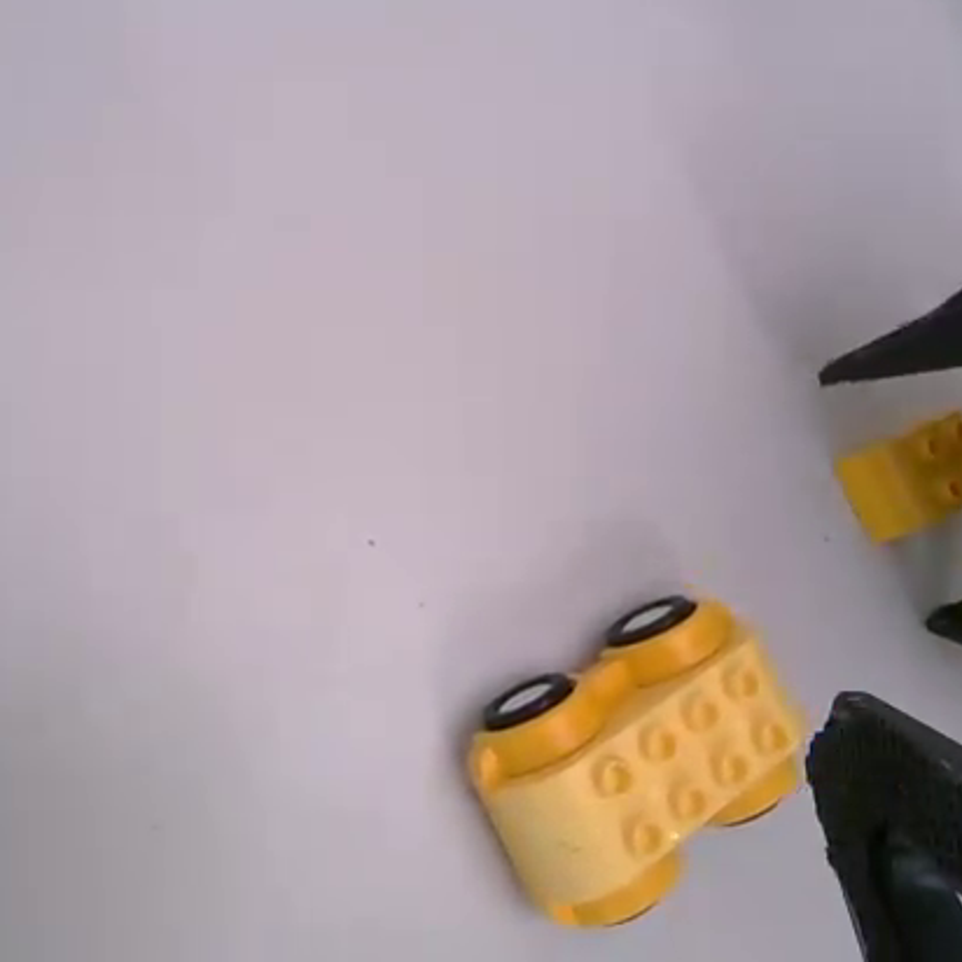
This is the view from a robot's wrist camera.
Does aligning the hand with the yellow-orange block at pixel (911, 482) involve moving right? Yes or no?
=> yes
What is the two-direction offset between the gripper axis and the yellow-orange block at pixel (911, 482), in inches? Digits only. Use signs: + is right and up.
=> (7.4, -3.4)
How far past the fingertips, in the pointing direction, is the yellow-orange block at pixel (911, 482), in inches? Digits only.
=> 7.9
